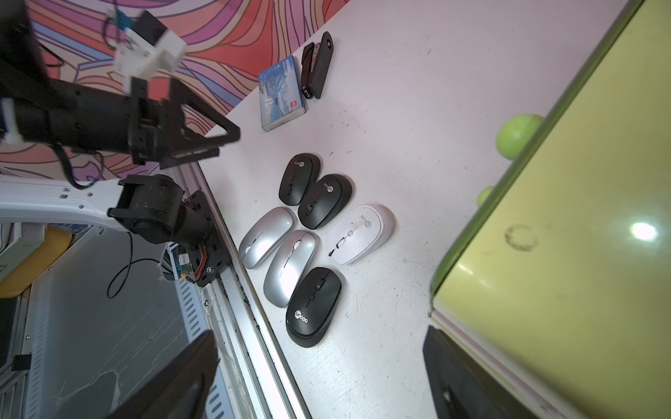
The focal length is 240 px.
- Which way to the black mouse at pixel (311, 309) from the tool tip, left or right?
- left
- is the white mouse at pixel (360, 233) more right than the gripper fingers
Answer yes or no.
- yes
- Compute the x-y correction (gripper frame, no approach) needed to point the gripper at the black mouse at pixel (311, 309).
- left by 1.9 cm, down by 16.0 cm
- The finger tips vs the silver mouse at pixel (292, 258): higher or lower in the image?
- lower
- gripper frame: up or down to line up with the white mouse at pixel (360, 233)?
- down
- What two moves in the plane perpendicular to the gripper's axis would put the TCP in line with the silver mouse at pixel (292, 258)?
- left by 5.1 cm, down by 13.3 cm
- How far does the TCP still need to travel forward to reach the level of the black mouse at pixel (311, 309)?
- 16.0 cm
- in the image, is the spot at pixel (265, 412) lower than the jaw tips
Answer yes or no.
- yes
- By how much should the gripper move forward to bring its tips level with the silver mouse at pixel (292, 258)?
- 22.6 cm
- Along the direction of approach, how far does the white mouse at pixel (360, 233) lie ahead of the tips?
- 21.6 cm
